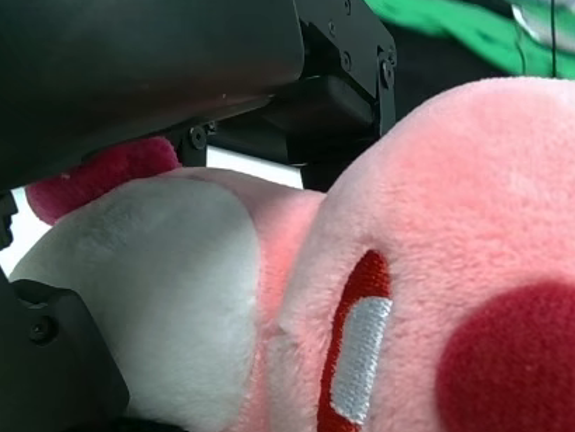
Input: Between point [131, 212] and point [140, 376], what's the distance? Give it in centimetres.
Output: The distance is about 3.1 centimetres.
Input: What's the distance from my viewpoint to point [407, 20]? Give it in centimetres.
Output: Roughly 70.6 centimetres.
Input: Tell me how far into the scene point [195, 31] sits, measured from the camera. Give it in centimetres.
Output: Somewhere near 7.3 centimetres.
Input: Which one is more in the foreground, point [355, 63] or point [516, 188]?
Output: Closer: point [516, 188]
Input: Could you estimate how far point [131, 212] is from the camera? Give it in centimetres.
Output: Estimated at 10.7 centimetres.
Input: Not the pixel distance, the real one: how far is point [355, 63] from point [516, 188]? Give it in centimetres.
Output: The distance is about 6.0 centimetres.
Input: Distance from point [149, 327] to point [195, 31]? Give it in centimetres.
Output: Straight line: 5.1 centimetres.
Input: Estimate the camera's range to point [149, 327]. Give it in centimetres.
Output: Point [149, 327] sits about 9.7 centimetres away.
